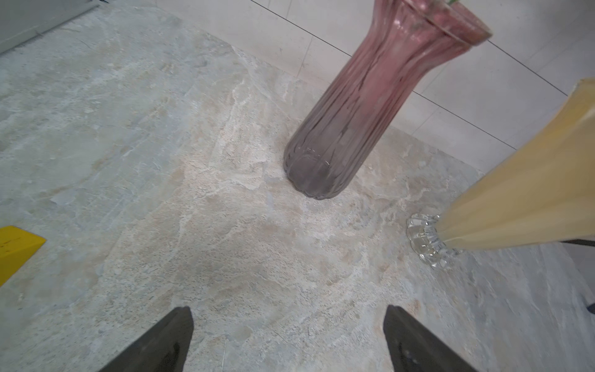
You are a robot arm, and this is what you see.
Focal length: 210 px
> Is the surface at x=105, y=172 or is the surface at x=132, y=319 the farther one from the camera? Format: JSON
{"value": "surface at x=105, y=172"}
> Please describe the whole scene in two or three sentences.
A tilted view looks down on a grey and beige marbled surface that meets a pale tiled wall at the back. A ribbed vase fading from pink to greyish purple stands near the wall, and a pale yellow object with a clear base is at the right. Part of a bright yellow object appears at the left edge, and two dark gripper fingers reach in from the bottom.
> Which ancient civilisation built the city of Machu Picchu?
The Inca civilisation
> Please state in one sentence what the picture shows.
The picture shows a ribbed, pinkish-purple vase and a pale yellow object with a clear base standing on a marbled stone-look surface, with dark gripper fingers at the bottom edge.
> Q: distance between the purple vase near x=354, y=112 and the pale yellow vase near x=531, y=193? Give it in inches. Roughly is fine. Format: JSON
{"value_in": 7}
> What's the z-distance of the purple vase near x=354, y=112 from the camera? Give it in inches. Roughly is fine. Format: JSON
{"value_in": 8}
